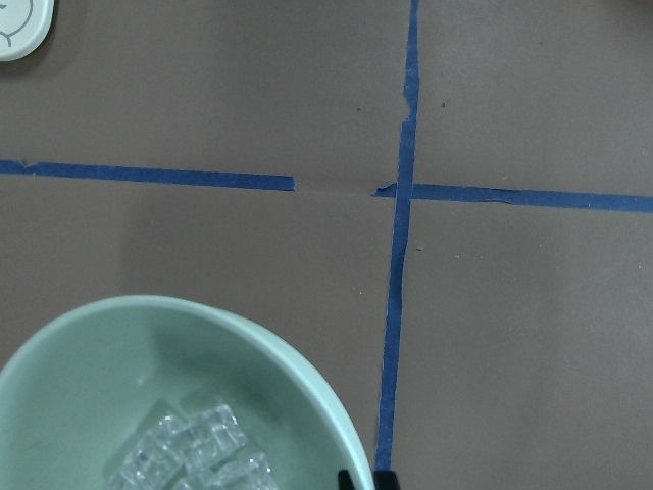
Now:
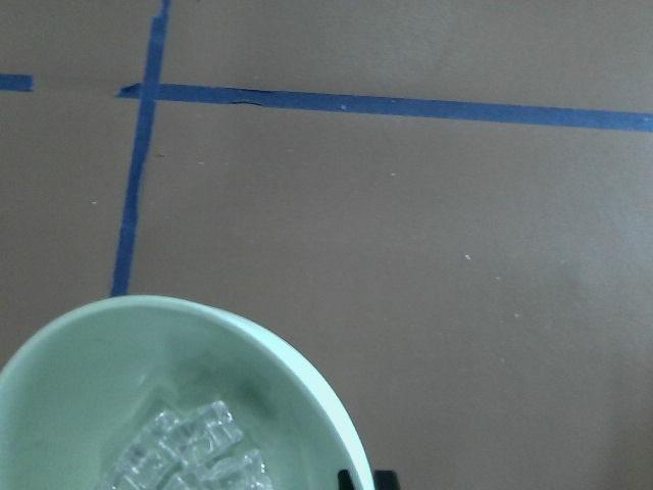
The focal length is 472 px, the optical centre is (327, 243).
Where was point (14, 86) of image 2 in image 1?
[278, 187]
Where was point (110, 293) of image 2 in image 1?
[382, 374]
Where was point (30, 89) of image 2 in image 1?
[292, 189]
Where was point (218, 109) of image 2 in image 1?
[470, 207]
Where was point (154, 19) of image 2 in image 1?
[404, 125]
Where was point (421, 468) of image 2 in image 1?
out of view
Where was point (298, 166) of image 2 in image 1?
[549, 259]
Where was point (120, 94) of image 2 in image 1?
[377, 193]
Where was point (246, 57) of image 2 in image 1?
[493, 159]
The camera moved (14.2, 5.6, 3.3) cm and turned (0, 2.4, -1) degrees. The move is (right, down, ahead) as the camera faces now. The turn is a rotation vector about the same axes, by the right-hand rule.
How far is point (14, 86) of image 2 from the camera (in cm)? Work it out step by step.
In image 1: (278, 187)
Lens distortion: small
Without the rotation = (278, 187) rotated by (0, -2.4, 1) degrees = (259, 186)
Parallax in x = 259 - 14 = 245 px
Pixels from centre = 259 - 327 = -68 px
Depth = (focal length * move right - pixels from centre * move ahead) / parallax = (472 * 14.2 - (-68) * 3.3) / 245 = (6702.4 - (-224.4)) / 245 = 6926.8 / 245 = 28.3 cm
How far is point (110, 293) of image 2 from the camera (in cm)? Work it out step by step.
In image 1: (382, 374)
Lens distortion: small
Without the rotation = (382, 374) rotated by (0, -2.4, 1) degrees = (360, 374)
Parallax in x = 360 - 110 = 250 px
Pixels from centre = 360 - 327 = 33 px
Depth = (focal length * move right - pixels from centre * move ahead) / parallax = (472 * 14.2 - 33 * 3.3) / 250 = (6702.4 - 108.9) / 250 = 6593.5 / 250 = 26.4 cm
